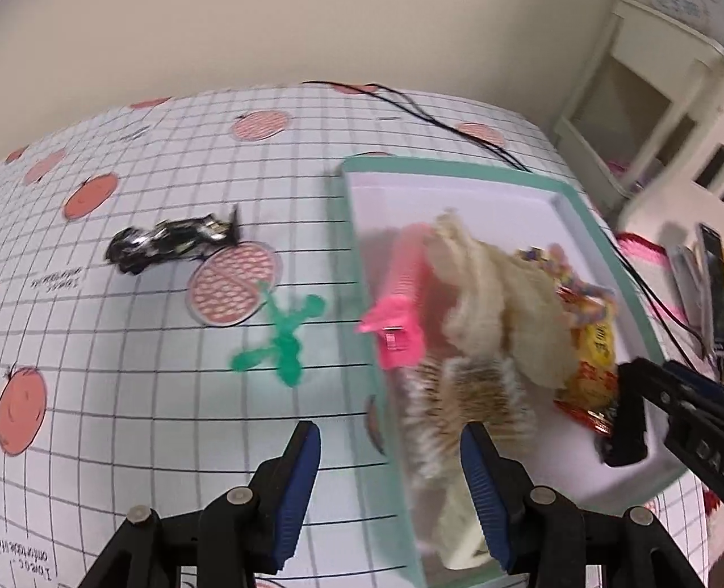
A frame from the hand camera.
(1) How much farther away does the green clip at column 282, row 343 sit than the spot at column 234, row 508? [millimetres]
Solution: 133 mm.
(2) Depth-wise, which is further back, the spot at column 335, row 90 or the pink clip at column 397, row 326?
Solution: The spot at column 335, row 90.
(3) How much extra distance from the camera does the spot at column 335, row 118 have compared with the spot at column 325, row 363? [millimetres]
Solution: 159 mm.
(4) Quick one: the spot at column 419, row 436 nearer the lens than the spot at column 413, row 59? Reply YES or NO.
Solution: YES.
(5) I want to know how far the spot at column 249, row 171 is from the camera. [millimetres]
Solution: 285 mm.
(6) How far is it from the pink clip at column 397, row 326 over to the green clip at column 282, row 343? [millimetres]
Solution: 71 mm.
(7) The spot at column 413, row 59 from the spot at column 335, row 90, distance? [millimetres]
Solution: 131 mm.
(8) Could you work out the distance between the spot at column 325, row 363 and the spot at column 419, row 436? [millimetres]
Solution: 69 mm.
